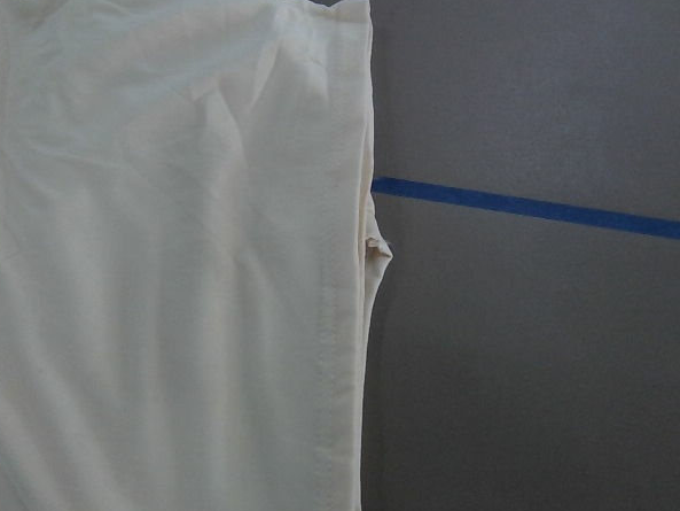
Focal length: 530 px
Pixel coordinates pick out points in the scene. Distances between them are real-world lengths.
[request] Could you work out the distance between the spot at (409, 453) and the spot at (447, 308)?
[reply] About 7.3 centimeters.
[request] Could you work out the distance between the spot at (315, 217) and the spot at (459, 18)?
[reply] About 15.7 centimeters.
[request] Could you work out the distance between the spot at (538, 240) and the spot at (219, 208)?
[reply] About 17.3 centimeters.
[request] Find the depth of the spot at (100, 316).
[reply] About 27.4 centimeters.
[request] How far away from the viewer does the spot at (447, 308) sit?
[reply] About 27.1 centimeters.
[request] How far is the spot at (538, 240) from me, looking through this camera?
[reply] About 27.9 centimeters.
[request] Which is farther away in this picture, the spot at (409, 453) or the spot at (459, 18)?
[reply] The spot at (459, 18).
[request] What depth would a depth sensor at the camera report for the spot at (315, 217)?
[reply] About 28.6 centimeters.
